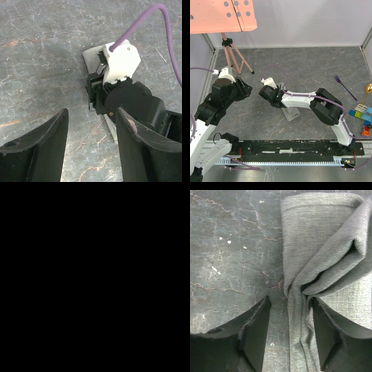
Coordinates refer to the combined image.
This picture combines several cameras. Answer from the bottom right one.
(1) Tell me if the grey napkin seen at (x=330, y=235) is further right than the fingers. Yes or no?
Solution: Yes
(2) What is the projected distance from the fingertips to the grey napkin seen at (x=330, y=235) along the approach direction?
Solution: The forward offset of the grey napkin seen at (x=330, y=235) from the gripper's fingertips along the approach axis is 1.1 in.
